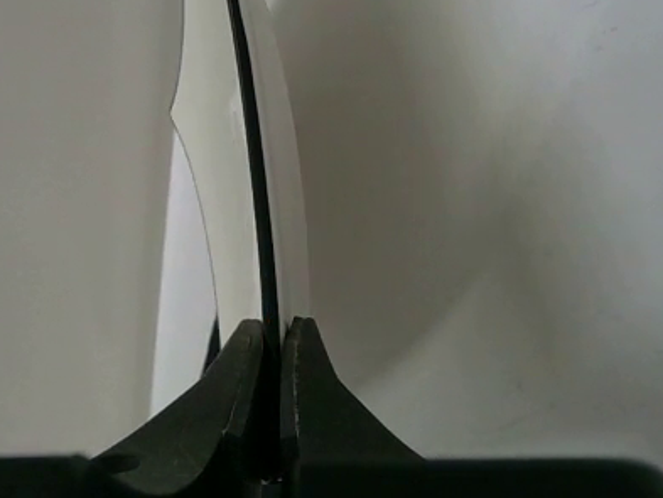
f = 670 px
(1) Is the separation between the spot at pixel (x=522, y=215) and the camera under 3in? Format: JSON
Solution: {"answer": false}
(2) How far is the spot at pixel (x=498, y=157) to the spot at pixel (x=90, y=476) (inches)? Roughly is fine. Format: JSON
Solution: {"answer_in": 7}
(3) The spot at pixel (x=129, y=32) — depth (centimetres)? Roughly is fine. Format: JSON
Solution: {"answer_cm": 45}
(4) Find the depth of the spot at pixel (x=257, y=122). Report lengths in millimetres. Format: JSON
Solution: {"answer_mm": 141}
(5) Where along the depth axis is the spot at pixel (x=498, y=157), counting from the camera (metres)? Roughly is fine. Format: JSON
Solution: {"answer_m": 0.20}
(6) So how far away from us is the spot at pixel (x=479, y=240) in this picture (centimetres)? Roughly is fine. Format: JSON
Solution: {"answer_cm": 21}
